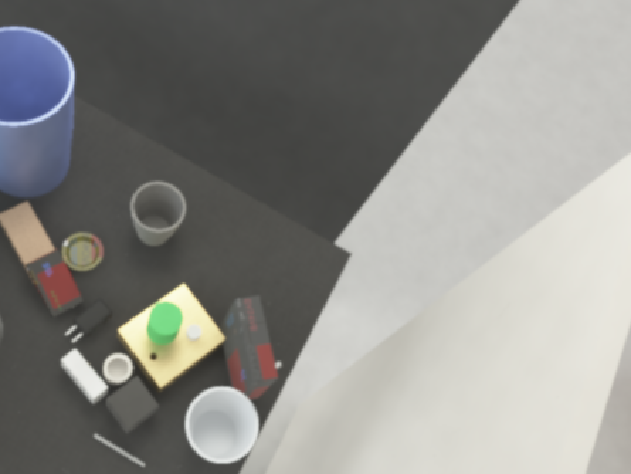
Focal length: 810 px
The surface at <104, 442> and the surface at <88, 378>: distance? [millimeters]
82
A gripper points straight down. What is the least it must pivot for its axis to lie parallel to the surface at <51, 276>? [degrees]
67
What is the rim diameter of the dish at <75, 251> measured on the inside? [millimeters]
45
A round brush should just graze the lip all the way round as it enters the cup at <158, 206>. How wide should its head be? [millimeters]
66
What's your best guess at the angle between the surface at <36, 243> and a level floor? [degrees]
0
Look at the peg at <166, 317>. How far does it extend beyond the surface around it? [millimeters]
54
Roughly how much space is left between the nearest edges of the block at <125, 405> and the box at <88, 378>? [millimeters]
10
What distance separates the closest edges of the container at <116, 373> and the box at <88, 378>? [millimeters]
9
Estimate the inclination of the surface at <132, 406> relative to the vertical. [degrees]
90
